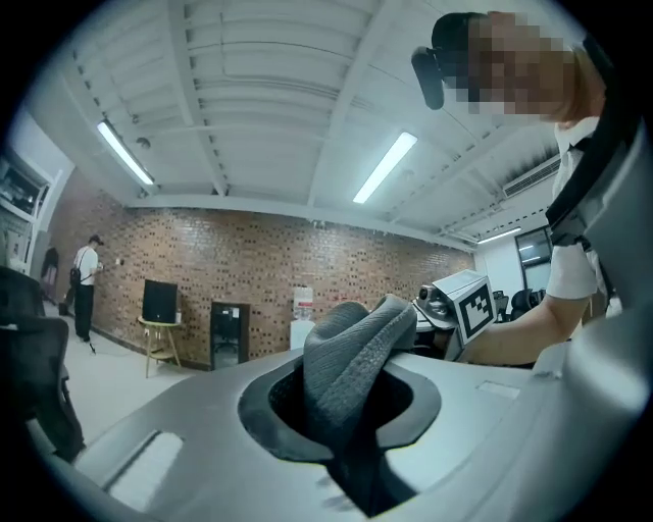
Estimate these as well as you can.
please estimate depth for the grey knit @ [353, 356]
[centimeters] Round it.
7 centimeters.
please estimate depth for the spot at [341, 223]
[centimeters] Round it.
255 centimeters.
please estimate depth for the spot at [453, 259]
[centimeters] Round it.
331 centimeters.
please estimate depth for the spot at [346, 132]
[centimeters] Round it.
134 centimeters.
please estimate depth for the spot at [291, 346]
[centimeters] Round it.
163 centimeters.
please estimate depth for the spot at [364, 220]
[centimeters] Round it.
269 centimeters.
